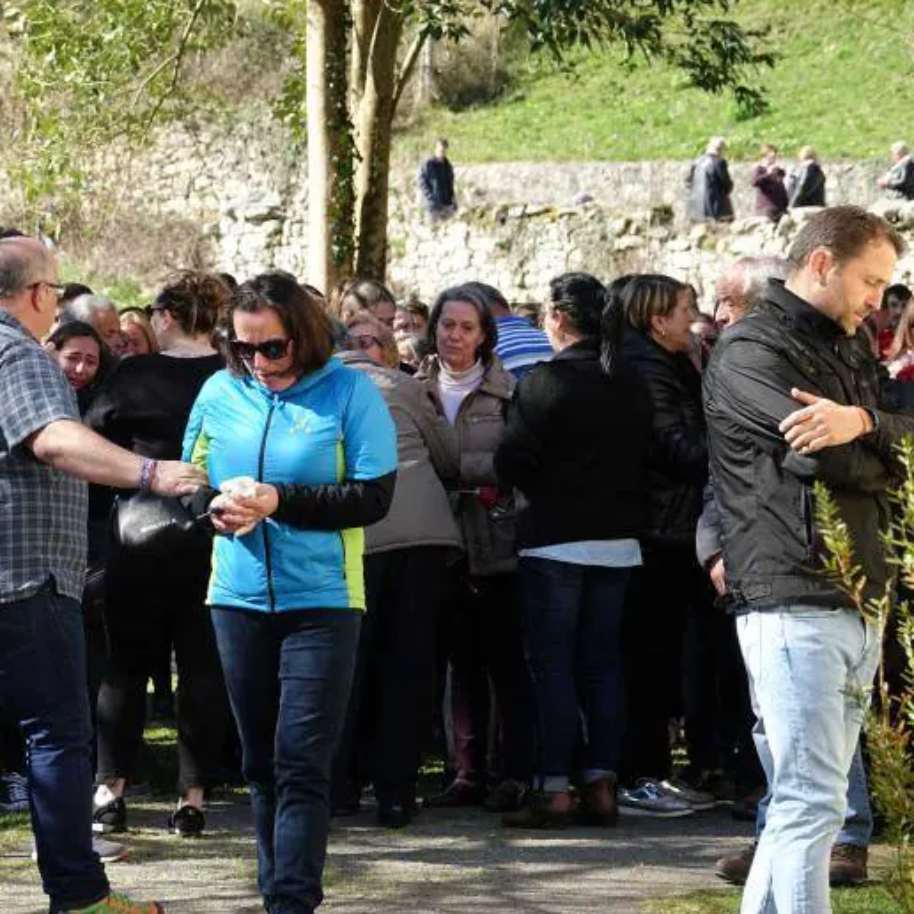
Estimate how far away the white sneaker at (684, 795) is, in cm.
861.7
